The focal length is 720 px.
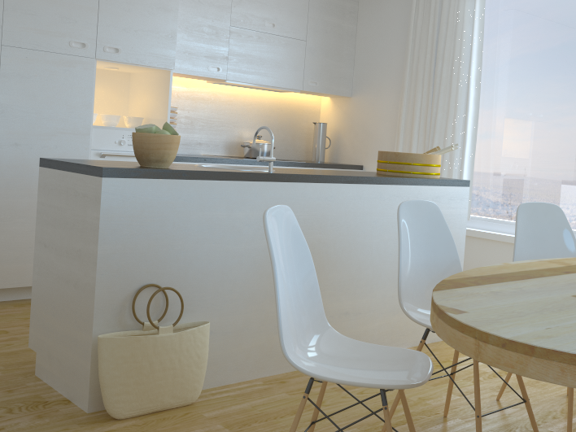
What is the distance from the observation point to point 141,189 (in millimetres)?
2839

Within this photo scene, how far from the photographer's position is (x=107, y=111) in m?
5.27

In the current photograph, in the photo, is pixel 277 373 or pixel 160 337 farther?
pixel 277 373

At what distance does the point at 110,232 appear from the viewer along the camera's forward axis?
277cm

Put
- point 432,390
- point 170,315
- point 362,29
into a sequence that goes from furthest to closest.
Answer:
point 362,29, point 432,390, point 170,315

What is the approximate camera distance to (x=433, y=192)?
4092mm

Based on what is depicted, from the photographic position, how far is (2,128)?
13.8 ft

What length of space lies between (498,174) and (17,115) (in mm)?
3428

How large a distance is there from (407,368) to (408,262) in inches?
28.7

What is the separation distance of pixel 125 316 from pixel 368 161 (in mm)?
3769

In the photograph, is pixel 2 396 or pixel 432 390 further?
pixel 432 390

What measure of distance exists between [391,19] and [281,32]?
100 cm

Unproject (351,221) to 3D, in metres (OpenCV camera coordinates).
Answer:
(0.32, 0.03, 3.67)

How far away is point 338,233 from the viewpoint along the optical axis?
362cm

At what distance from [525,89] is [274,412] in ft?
11.1

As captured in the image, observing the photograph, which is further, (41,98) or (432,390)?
(41,98)

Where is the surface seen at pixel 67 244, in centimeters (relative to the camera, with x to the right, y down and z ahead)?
(-90, 12, 295)

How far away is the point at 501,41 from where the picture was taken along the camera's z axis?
17.7 feet

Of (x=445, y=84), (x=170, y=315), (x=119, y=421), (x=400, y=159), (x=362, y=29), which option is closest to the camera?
(x=119, y=421)

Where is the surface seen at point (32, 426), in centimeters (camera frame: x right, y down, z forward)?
(-93, 76, 265)

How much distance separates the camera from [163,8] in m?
4.82

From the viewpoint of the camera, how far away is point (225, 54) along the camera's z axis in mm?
5453

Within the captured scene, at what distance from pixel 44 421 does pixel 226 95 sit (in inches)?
148
